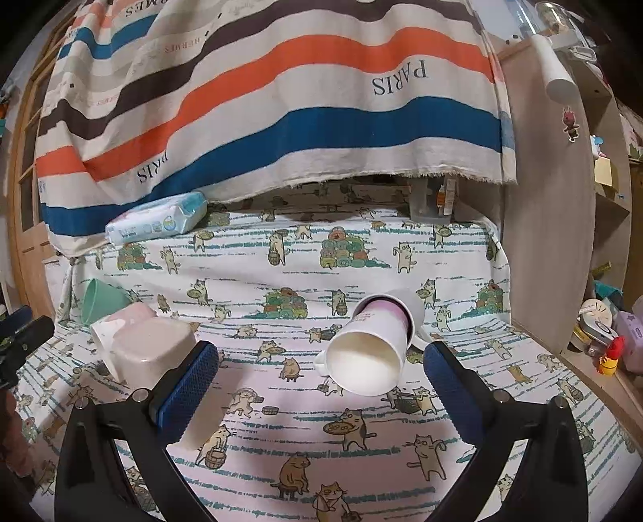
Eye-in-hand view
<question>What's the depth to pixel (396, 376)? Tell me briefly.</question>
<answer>Roughly 213 mm from the viewpoint.</answer>
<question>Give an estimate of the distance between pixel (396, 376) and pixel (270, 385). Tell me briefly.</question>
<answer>~137 mm</answer>
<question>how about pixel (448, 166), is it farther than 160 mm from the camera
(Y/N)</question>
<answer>Y</answer>
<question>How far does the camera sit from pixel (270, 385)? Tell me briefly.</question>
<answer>I'd estimate 251 mm.</answer>
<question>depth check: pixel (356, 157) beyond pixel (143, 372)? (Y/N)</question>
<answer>Y</answer>
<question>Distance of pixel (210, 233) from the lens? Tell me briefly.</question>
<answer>Its depth is about 371 mm.</answer>
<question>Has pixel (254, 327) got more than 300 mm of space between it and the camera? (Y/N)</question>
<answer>Y</answer>
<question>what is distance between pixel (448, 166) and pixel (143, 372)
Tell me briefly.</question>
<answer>396 mm</answer>
